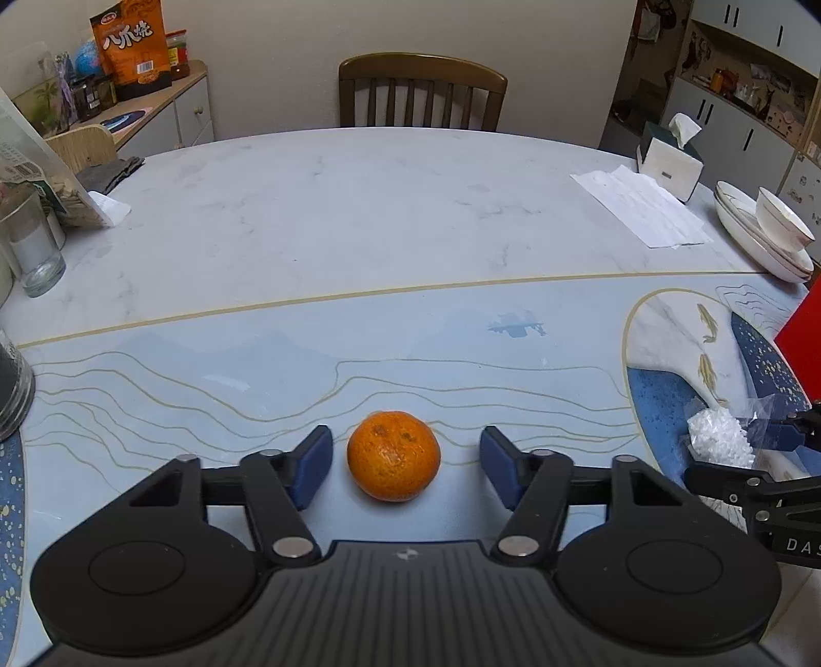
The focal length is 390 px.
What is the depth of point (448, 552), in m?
0.059
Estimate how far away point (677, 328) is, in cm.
24.5
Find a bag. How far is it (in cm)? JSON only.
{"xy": [135, 70], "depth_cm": 52.1}
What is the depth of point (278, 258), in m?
0.251
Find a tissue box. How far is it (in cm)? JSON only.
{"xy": [677, 170], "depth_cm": 40.0}
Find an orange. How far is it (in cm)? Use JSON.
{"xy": [394, 457], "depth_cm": 13.7}
